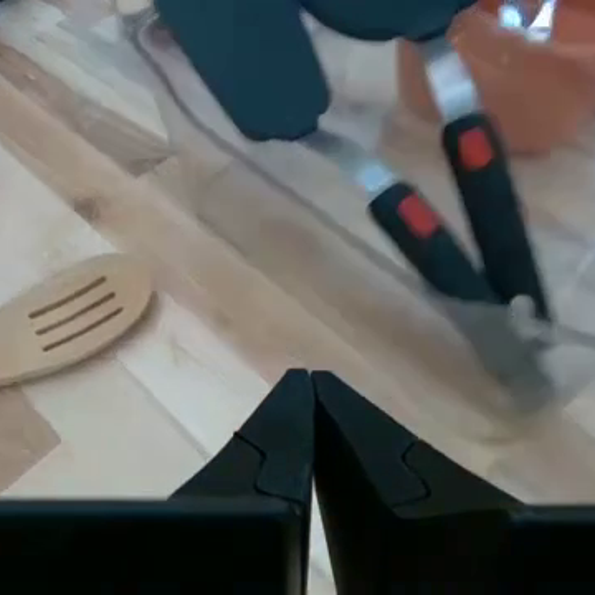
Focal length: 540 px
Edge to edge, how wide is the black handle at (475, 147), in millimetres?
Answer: About 24 mm across.
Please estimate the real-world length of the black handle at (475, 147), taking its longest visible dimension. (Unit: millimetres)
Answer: 89 mm, roughly.
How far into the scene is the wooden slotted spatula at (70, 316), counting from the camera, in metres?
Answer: Close to 0.285 m.
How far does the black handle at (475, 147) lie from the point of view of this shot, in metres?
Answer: The depth is 0.257 m.
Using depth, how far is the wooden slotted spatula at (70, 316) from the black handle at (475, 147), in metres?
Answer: 0.221 m
